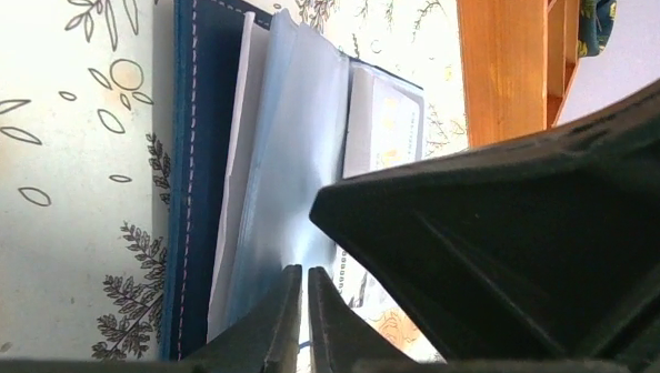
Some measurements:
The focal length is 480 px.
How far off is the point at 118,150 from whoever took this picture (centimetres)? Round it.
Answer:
around 10cm
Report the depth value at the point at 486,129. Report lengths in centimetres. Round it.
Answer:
around 32cm
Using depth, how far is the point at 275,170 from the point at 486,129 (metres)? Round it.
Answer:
around 0.23m
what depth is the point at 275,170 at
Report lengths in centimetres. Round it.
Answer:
around 13cm
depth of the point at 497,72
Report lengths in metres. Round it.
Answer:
around 0.30m
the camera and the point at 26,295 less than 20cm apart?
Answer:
yes
